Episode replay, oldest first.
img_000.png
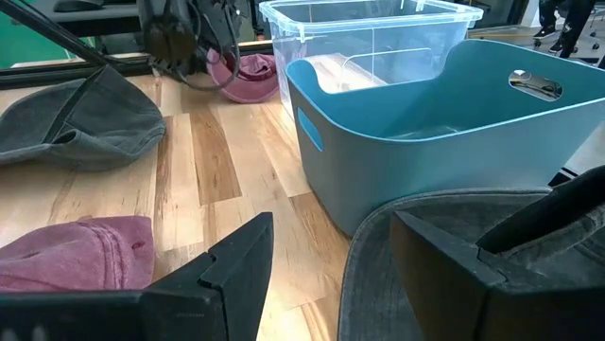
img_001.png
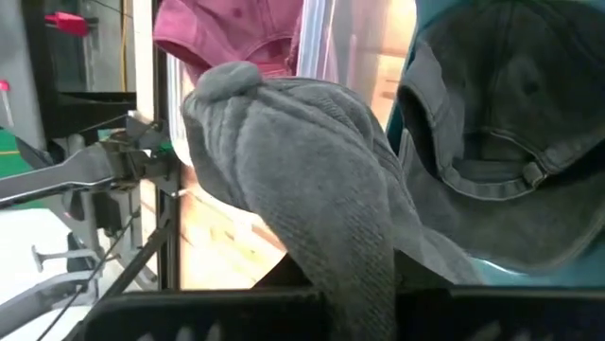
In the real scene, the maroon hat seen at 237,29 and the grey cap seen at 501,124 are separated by 27 cm, point to point.
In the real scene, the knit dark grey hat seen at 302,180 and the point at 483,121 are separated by 25 cm, point to point.
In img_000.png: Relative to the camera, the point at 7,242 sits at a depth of 28 cm.
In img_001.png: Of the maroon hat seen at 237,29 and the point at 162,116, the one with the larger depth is the point at 162,116.
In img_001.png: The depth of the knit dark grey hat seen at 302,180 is 6 cm.
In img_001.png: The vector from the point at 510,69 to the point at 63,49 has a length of 374 cm.
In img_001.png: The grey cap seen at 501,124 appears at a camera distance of 25 cm.
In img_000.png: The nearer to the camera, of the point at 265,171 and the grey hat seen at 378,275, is the grey hat seen at 378,275.
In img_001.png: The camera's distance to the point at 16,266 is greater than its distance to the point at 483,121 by 231 cm.
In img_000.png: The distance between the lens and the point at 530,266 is 20 cm.
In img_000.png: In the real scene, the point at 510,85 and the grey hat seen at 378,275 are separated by 29 cm, point to point.
